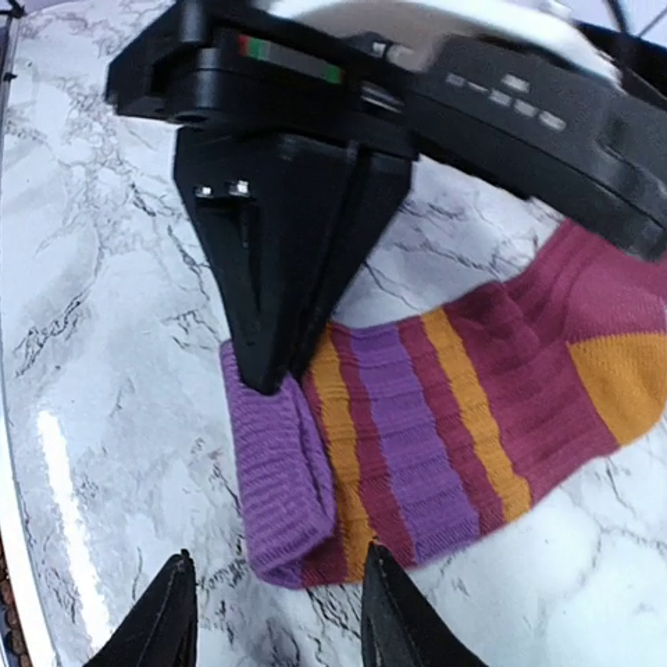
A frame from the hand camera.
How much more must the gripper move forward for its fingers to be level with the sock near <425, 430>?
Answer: 5.8 cm in the pointing direction.
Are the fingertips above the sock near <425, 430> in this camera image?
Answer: No.
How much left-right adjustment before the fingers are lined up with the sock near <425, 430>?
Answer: 5.0 cm right, more or less.
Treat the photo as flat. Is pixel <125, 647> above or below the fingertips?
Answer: In the photo, pixel <125, 647> is below the fingertips.
